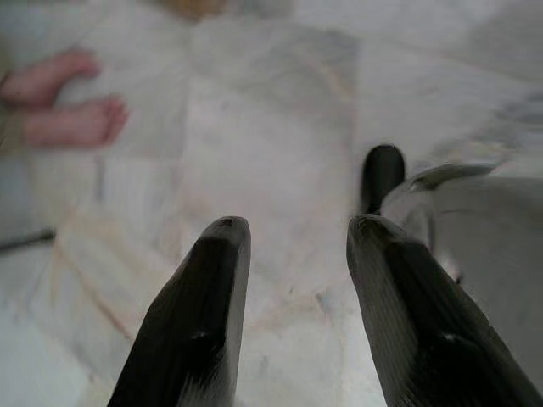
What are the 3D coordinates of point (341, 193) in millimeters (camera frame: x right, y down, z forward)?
(122, -16, 625)

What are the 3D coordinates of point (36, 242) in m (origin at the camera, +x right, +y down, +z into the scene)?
(-0.546, 0.094, 0.788)

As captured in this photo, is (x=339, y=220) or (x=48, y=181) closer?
(x=339, y=220)

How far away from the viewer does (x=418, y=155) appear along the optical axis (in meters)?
0.598

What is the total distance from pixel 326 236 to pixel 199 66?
42.4 centimetres

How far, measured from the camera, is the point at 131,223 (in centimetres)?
73.3

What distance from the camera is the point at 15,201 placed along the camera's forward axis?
2.775 feet

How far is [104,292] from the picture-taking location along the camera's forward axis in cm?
76.5

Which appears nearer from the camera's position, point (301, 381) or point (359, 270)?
point (359, 270)

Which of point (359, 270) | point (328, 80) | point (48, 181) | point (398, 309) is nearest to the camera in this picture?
point (398, 309)

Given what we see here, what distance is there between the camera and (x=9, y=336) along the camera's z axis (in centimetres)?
84.5

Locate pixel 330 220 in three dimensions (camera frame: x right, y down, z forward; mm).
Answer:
(102, 32, 629)

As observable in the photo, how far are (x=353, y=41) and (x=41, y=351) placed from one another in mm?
978

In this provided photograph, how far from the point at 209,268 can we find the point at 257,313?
620mm

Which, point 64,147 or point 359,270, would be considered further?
point 64,147

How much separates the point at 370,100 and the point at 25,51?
33.49 inches

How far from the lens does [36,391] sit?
83.4 centimetres

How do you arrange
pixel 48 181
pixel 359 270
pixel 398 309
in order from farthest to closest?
1. pixel 48 181
2. pixel 359 270
3. pixel 398 309

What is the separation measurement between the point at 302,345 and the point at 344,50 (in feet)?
1.786

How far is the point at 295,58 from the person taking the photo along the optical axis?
0.634 meters

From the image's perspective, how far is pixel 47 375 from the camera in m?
0.823

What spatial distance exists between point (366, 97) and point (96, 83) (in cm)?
61.8

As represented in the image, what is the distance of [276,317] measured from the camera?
0.648 metres
